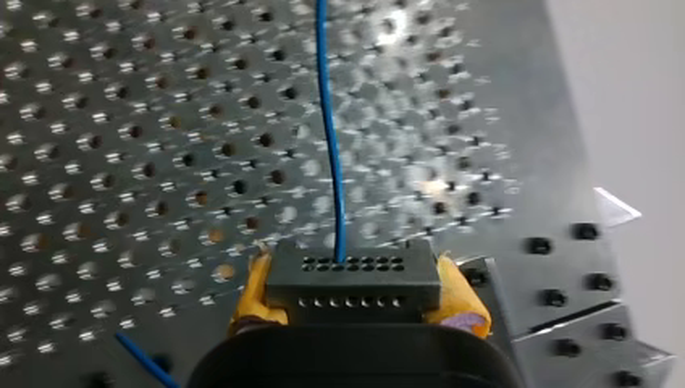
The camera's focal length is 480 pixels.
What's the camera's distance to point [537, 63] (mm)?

about 269 millimetres

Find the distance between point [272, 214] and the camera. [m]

about 0.251 metres

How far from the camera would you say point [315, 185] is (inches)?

about 10.0 inches

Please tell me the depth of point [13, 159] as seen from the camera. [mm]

about 232 millimetres

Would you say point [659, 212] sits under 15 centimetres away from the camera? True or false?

false

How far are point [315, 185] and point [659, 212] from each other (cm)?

about 20.9 centimetres

